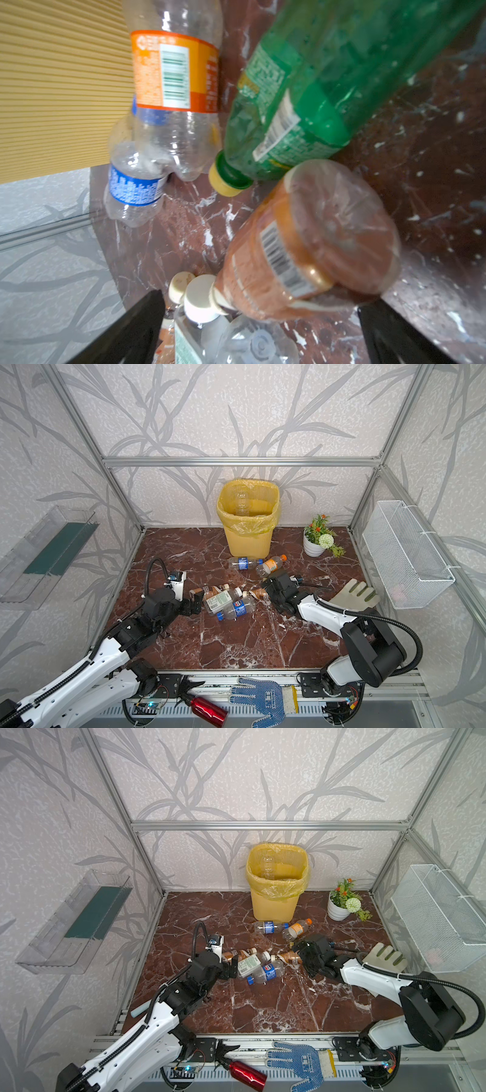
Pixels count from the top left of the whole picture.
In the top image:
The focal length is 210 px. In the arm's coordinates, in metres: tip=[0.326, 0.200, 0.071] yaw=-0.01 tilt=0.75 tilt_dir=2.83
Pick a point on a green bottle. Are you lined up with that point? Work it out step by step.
Green bottle: pixel (305, 94)
Where the gripper would land if lowered vertically: (256, 301)
Gap right in the picture ≈ 0.011 m
Gap up in the picture ≈ 0.084 m
Picture right, in the arm's axes = (cos(yaw), sin(yaw)) = (cos(-0.01), sin(-0.01)) = (1.000, -0.010)
Picture up, in the arm's axes = (-sin(yaw), cos(yaw)) = (0.010, 1.000)
Move = gap right · picture right + gap up · picture up = 0.011 · (1.000, -0.010) + 0.084 · (0.010, 1.000) = (0.012, 0.084) m
New position = tip + move = (0.326, 0.200) + (0.012, 0.084) = (0.338, 0.284) m
Length of the move = √(0.012² + 0.084²) = 0.085 m
Lined up (within 0.02 m)? 0.085 ≥ 0.02, so no
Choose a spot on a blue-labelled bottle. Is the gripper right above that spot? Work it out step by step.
Blue-labelled bottle: pixel (132, 188)
Where the gripper would land if lowered vertically: (256, 301)
Gap right in the picture ≈ -0.177 m
Gap up in the picture ≈ 0.014 m
Picture right, in the arm's axes = (cos(yaw), sin(yaw)) = (cos(-0.01), sin(-0.01)) = (1.000, -0.010)
Picture up, in the arm's axes = (-sin(yaw), cos(yaw)) = (0.010, 1.000)
Move = gap right · picture right + gap up · picture up = -0.177 · (1.000, -0.010) + 0.014 · (0.010, 1.000) = (-0.177, 0.016) m
New position = tip + move = (0.326, 0.200) + (-0.177, 0.016) = (0.149, 0.216) m
Length of the move = √((-0.177)² + 0.016²) = 0.178 m
Lined up (within 0.02 m)? 0.178 ≥ 0.02, so no
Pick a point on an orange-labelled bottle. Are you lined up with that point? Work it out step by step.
Orange-labelled bottle: pixel (173, 94)
Where the gripper would land if lowered vertically: (256, 301)
Gap right in the picture ≈ -0.074 m
Gap up in the picture ≈ 0.090 m
Picture right, in the arm's axes = (cos(yaw), sin(yaw)) = (cos(-0.01), sin(-0.01)) = (1.000, -0.010)
Picture up, in the arm's axes = (-sin(yaw), cos(yaw)) = (0.010, 1.000)
Move = gap right · picture right + gap up · picture up = -0.074 · (1.000, -0.010) + 0.090 · (0.010, 1.000) = (-0.073, 0.091) m
New position = tip + move = (0.326, 0.200) + (-0.073, 0.091) = (0.253, 0.291) m
Length of the move = √((-0.073)² + 0.091²) = 0.117 m
Lined up (within 0.02 m)? 0.117 ≥ 0.02, so no
